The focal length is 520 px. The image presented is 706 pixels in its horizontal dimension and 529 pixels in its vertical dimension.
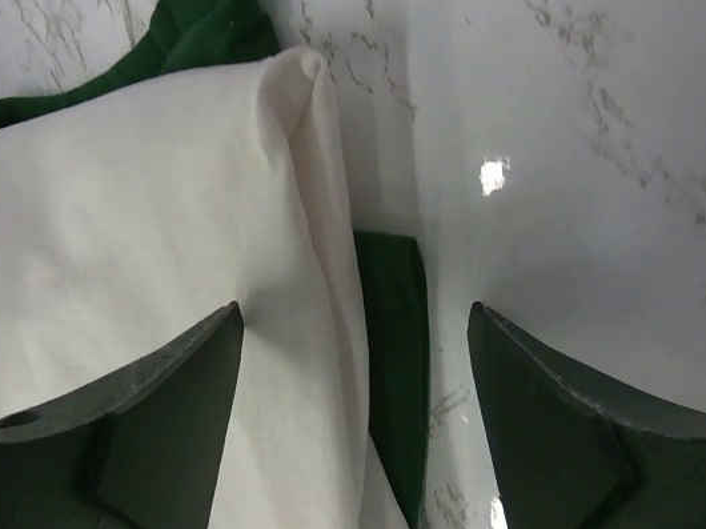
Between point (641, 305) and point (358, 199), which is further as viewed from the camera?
point (358, 199)

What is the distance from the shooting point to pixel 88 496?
0.224 ft

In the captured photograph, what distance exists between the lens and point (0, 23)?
0.267 metres

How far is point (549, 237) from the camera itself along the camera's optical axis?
0.439ft

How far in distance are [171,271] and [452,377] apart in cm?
9.8

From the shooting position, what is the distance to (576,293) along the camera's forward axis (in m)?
0.134

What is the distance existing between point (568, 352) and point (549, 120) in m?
0.061

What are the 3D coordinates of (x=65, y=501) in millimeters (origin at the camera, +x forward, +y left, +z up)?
(63, 34, -28)

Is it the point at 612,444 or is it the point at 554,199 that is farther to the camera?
the point at 554,199

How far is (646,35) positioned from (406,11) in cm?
6.0

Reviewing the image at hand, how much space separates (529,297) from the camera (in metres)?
0.142

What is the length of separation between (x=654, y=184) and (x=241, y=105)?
10.1 cm

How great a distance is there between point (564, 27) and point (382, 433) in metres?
0.132

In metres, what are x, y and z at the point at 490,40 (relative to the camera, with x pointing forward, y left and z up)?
(0.128, -0.035, 0.056)

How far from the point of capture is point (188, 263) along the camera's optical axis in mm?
164

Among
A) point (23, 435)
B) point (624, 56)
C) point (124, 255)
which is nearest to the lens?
point (23, 435)

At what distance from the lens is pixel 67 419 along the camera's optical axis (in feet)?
0.247

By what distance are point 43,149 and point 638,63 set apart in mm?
222

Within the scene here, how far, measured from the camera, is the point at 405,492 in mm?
182

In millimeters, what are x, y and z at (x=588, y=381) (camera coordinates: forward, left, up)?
(91, -41, -21)

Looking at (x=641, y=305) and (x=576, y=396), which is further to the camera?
(x=641, y=305)

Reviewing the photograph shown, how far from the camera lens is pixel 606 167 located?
121 mm

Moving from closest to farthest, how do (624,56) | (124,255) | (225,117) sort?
(624,56)
(225,117)
(124,255)
